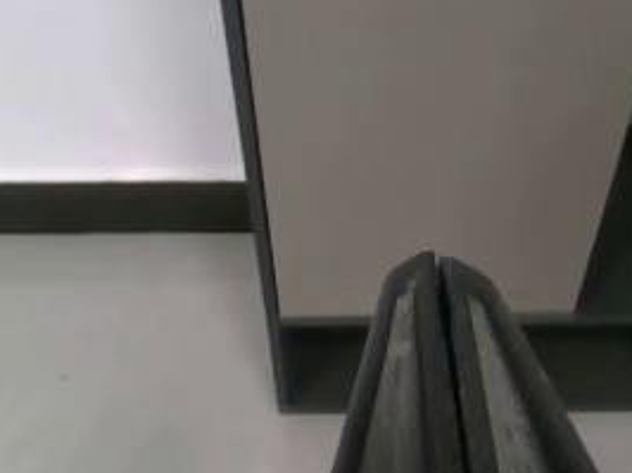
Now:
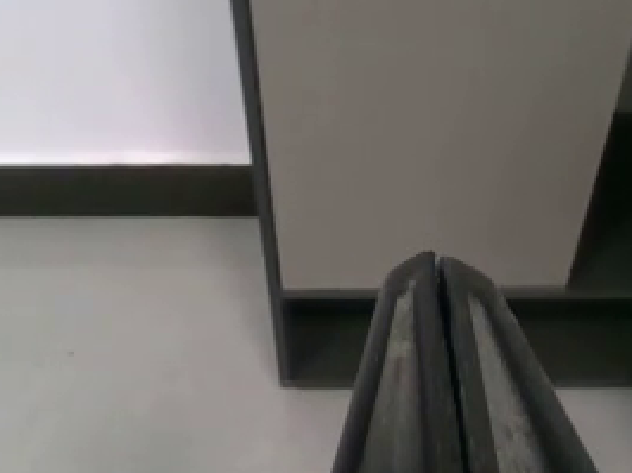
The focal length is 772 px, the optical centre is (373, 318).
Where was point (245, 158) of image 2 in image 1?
[241, 174]
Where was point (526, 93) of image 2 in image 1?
[534, 116]
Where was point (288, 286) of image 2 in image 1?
[286, 310]
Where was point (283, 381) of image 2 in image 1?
[282, 405]
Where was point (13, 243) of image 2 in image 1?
[4, 261]
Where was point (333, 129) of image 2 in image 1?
[335, 153]
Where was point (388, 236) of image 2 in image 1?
[391, 260]
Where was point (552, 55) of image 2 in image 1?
[562, 77]
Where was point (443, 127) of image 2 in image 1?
[448, 150]
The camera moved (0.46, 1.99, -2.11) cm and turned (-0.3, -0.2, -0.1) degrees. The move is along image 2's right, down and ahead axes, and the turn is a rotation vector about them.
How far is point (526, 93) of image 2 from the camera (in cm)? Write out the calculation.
In image 1: (534, 116)
Lens distortion: small
With the camera's turn undone = (534, 116) rotated by (0.3, 0.2, 0.1) degrees = (537, 112)
Parallax in y = 112 − 93 = 19 px
Pixels from centre = 112 − 318 = -206 px
Depth = (focal length × move down − pixels from centre × move ahead) / parallax = (772 × 1.99 − (-206) × (-2.11)) / 19 = (1536.28 − 434.66) / 19 = 1101.62 / 19 = 58.0 cm
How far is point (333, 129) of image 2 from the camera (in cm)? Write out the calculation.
In image 1: (335, 153)
Lens distortion: small
With the camera's turn undone = (335, 153) rotated by (0.3, 0.2, 0.1) degrees = (338, 149)
Parallax in y = 149 − 129 = 20 px
Pixels from centre = 149 − 318 = -169 px
Depth = (focal length × move down − pixels from centre × move ahead) / parallax = (772 × 1.99 − (-169) × (-2.11)) / 20 = (1536.28 − 356.59) / 20 = 1179.69 / 20 = 59.0 cm
